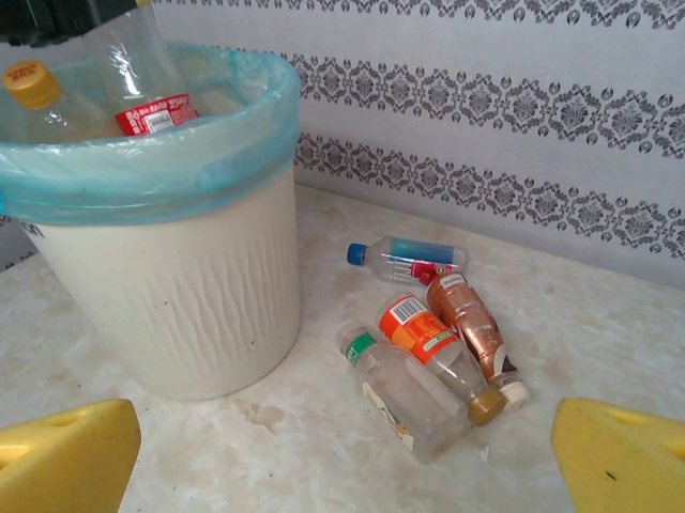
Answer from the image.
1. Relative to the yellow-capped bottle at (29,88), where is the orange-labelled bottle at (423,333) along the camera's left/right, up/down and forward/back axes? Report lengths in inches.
11.7 inches right, 7.6 inches down, 6.3 inches forward
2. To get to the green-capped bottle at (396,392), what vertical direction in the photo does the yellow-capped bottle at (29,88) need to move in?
down
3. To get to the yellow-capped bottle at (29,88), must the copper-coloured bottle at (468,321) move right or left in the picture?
left
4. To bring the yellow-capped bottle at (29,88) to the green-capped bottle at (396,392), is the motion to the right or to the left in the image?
right
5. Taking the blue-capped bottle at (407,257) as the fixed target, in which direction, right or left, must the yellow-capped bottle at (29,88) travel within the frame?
right
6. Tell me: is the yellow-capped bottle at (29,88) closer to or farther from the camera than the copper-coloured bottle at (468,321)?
closer
